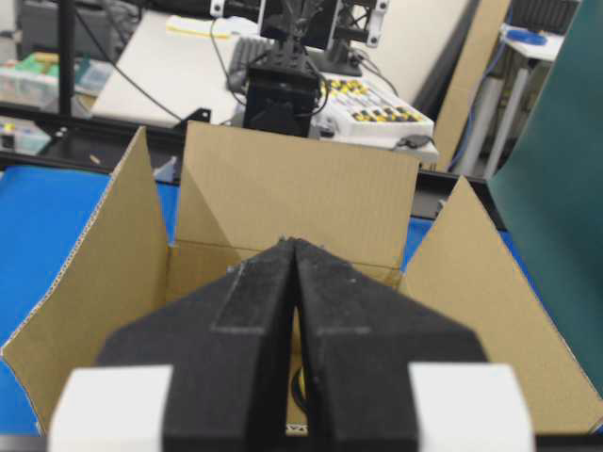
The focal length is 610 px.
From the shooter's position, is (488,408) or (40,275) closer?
(488,408)

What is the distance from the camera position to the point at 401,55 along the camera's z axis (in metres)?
2.732

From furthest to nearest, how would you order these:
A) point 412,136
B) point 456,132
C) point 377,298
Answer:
point 456,132 → point 412,136 → point 377,298

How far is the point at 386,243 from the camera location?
1.536ft

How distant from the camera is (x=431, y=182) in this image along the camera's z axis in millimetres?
943

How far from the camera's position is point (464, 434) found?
3.10 inches

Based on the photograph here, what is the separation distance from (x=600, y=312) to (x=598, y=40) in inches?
8.15

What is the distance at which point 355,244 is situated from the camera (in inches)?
18.42

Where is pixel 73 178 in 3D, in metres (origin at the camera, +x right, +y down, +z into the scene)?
(-0.271, -0.068, 0.742)

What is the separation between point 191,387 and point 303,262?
0.050 meters

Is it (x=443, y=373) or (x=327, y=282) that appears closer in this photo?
(x=443, y=373)

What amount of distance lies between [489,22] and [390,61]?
47.8 centimetres

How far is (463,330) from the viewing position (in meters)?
0.095

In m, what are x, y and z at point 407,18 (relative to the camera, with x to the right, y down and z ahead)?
(0.477, -0.940, 2.657)

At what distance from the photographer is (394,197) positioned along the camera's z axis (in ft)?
1.501

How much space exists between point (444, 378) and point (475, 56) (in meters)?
2.965

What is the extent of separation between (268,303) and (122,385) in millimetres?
29

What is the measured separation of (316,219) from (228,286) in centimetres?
34.5

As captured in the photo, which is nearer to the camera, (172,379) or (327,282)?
(172,379)

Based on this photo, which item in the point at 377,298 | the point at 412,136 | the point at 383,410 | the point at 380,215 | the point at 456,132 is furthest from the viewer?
the point at 456,132

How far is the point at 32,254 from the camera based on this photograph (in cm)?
58.4

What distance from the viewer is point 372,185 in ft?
1.490

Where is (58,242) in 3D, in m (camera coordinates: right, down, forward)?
(-0.238, 0.008, 0.610)
